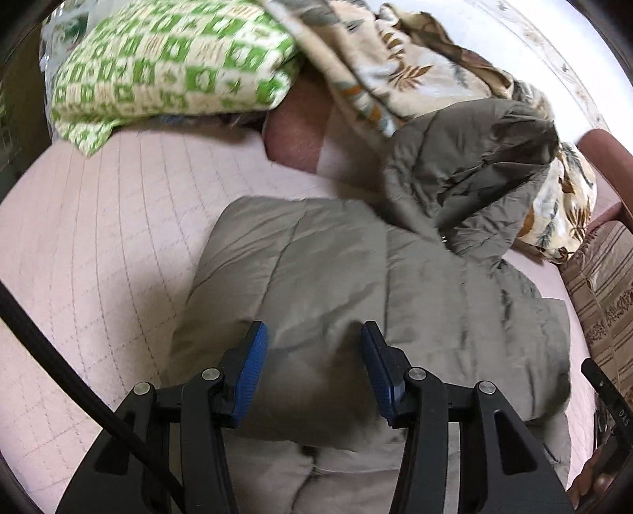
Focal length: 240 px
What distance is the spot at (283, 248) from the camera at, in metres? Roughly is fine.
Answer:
Roughly 0.16 m from the viewpoint.
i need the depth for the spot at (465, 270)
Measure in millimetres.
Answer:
Around 192 mm.
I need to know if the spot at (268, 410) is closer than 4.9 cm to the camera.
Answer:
No.
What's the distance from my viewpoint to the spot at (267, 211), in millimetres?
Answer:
I'd estimate 186 mm.
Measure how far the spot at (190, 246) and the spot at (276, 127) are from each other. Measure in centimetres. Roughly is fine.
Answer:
I'd say 25 cm.
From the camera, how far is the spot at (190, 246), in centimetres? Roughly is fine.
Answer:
Estimated at 22 cm.
